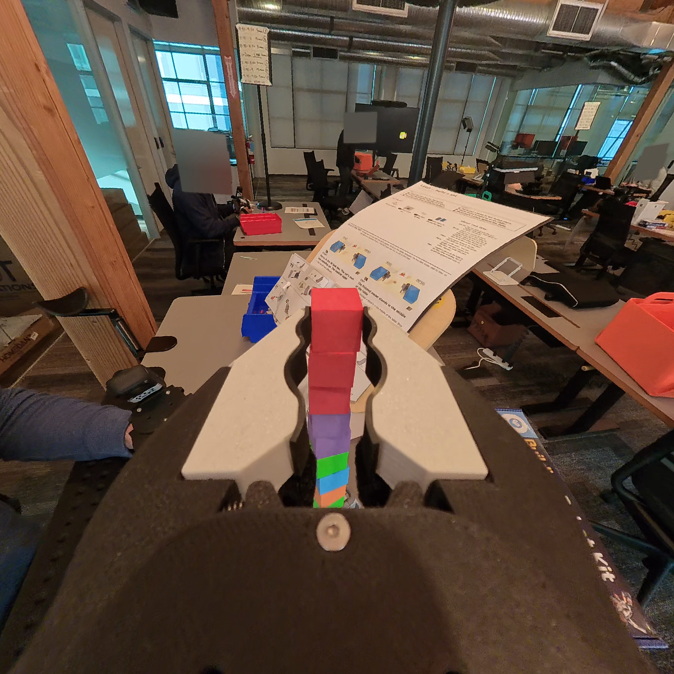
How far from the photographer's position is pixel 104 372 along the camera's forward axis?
37.76 inches

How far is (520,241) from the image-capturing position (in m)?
1.914

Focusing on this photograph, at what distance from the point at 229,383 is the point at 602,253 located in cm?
467.3

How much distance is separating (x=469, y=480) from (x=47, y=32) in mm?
4653

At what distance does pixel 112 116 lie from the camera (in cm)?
330.4

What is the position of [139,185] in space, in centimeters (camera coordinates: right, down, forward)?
(-266.0, -203.2, 380.2)

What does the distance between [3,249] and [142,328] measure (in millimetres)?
2343

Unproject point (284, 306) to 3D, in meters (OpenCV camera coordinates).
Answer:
(-0.103, -0.059, 0.554)

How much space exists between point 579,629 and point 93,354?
1.196m

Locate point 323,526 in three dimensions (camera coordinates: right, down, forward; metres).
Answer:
(-0.002, 0.034, 0.051)

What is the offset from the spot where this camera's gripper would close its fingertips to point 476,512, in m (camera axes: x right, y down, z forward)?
(0.027, 0.050, -0.096)

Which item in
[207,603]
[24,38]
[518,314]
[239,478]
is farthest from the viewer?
[518,314]

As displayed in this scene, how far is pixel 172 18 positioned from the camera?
450.7 centimetres

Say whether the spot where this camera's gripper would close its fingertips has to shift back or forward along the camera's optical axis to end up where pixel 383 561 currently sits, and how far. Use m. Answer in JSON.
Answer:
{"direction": "back", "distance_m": 0.107}

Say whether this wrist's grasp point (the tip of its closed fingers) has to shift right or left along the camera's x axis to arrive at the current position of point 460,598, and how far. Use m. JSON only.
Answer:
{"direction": "right", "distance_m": 0.018}

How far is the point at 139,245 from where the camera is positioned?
379.4 centimetres

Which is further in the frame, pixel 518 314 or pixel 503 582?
pixel 518 314

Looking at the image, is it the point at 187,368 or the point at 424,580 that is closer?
the point at 424,580

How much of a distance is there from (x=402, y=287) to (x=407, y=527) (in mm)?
408

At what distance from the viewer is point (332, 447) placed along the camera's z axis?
0.200m

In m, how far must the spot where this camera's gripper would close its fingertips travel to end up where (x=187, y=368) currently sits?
0.652

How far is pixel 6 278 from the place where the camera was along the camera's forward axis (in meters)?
2.282

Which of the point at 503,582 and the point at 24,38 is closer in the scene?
the point at 503,582

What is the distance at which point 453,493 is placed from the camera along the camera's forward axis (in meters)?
0.060

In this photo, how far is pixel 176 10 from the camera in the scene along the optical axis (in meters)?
4.415

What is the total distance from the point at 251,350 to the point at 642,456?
160.4 cm

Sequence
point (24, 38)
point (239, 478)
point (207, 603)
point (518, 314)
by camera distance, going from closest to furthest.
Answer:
point (207, 603) < point (239, 478) < point (24, 38) < point (518, 314)
